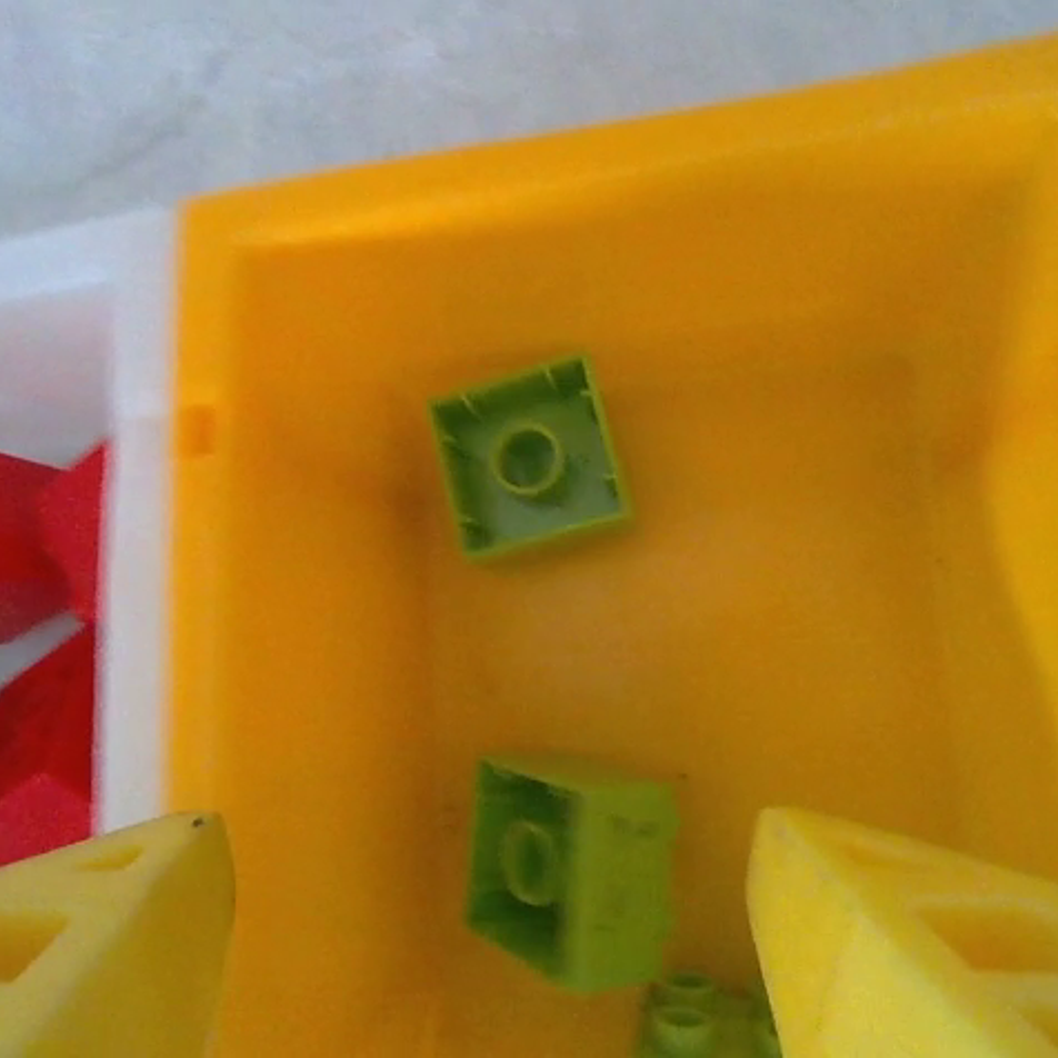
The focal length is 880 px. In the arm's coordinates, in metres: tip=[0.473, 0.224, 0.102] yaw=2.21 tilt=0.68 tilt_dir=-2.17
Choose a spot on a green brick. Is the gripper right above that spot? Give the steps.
Green brick: at (525, 445)
Spot straight below the gripper: (569, 797)
Offset right in the image: about -0.007 m
Offset up in the image: about 0.061 m
Image right, in the arm's axes = (cos(yaw), sin(yaw)) = (cos(2.21), sin(2.21)) = (-0.597, 0.803)
Image up, in the arm's axes = (-sin(yaw), cos(yaw)) = (-0.803, -0.597)
Move = offset right * image right + offset up * image up = -0.007 * (-0.597, 0.803) + 0.061 * (-0.803, -0.597) = (-0.045, -0.042) m
Target = tip + move = (0.473, 0.224) + (-0.045, -0.042) = (0.428, 0.182) m
Length of the move = sqrt((-0.045)^2 + (-0.042)^2) = 0.062 m
Lined up (within 0.02 m)? 0.062 >= 0.02, so no
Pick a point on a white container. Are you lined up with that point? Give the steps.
White container: at (18, 345)
Spot straight below the gripper: (569, 797)
Offset right in the image: about -0.085 m
Offset up in the image: about 0.075 m
Image right, in the arm's axes = (cos(yaw), sin(yaw)) = (cos(2.21), sin(2.21)) = (-0.597, 0.803)
Image up, in the arm's axes = (-sin(yaw), cos(yaw)) = (-0.803, -0.597)
Move = offset right * image right + offset up * image up = -0.085 * (-0.597, 0.803) + 0.075 * (-0.803, -0.597) = (-0.009, -0.113) m
Target = tip + move = (0.473, 0.224) + (-0.009, -0.113) = (0.464, 0.111) m
Length of the move = sqrt((-0.009)^2 + (-0.113)^2) = 0.113 m
Lined up (within 0.02 m)? 0.113 >= 0.02, so no
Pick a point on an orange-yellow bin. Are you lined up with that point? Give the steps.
Orange-yellow bin: at (881, 312)
Spot straight below the gripper: (569, 797)
Offset right in the image: about 0.053 m
Offset up in the image: about 0.074 m
Image right, in the arm's axes = (cos(yaw), sin(yaw)) = (cos(2.21), sin(2.21)) = (-0.597, 0.803)
Image up, in the arm's axes = (-sin(yaw), cos(yaw)) = (-0.803, -0.597)
Move = offset right * image right + offset up * image up = 0.053 * (-0.597, 0.803) + 0.074 * (-0.803, -0.597) = (-0.091, -0.002) m
Target = tip + move = (0.473, 0.224) + (-0.091, -0.002) = (0.382, 0.222) m
Length of the move = sqrt((-0.091)^2 + (-0.002)^2) = 0.091 m
Lined up (within 0.02 m)? 0.091 >= 0.02, so no
